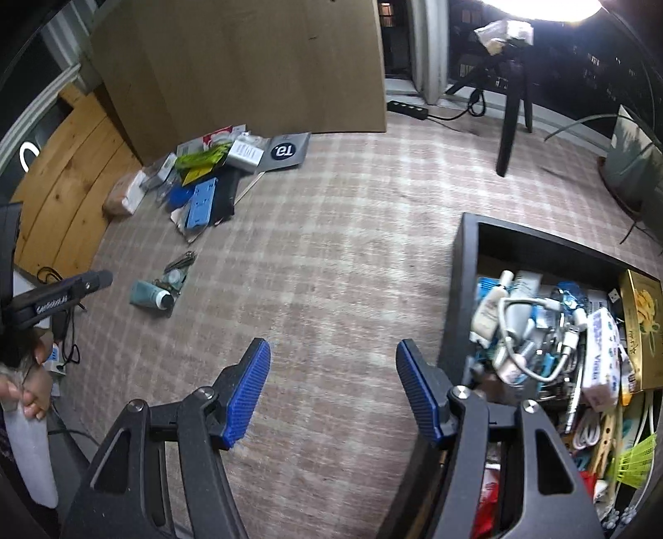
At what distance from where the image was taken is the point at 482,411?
0.198 ft

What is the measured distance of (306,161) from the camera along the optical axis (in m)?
0.311

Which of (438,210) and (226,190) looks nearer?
(438,210)

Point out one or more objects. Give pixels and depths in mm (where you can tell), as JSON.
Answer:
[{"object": "tripod", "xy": [512, 112], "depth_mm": 198}, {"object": "potted plant", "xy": [634, 162]}, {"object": "gold box", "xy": [640, 328]}, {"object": "black tray", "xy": [460, 265], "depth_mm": 176}]

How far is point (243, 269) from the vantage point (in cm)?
26.0

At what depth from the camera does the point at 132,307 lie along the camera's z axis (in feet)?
0.907

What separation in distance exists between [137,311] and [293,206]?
0.254 meters

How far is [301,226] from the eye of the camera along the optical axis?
26.7 cm

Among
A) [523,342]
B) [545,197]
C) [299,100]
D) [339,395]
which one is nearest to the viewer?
[523,342]

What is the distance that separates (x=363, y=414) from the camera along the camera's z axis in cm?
18.3

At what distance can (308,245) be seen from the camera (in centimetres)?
25.6

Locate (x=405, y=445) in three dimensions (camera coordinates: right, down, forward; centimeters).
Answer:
(5.8, 13.5, 16.5)

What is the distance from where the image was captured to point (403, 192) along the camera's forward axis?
0.858 ft

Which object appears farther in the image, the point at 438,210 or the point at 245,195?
the point at 245,195

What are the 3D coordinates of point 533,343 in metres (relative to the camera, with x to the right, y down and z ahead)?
(0.151, 0.051, 0.143)

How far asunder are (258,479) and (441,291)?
0.782 feet

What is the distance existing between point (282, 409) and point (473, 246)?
8.01 inches

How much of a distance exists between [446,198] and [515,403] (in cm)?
21.0
